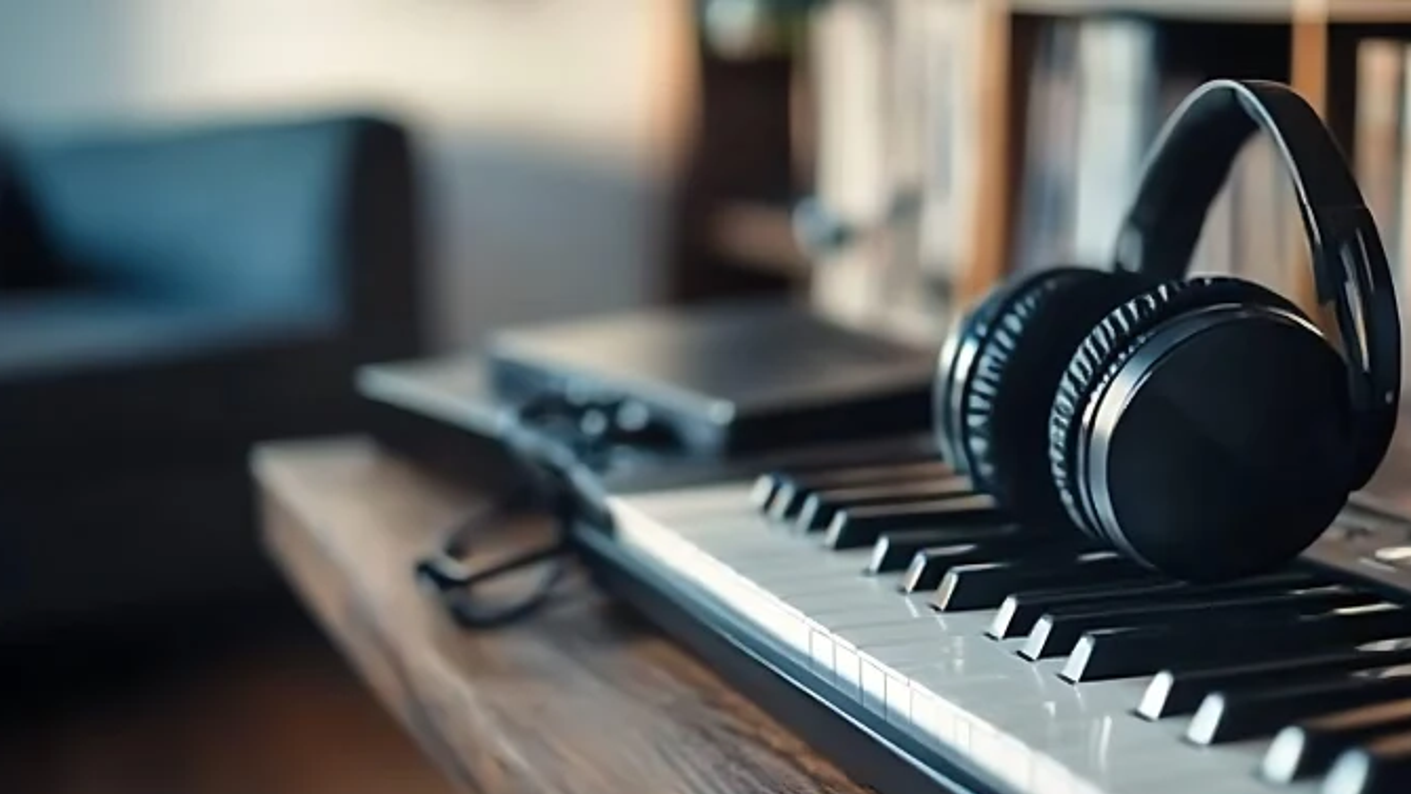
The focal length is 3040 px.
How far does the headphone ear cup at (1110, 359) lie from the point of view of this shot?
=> 88.6 cm.
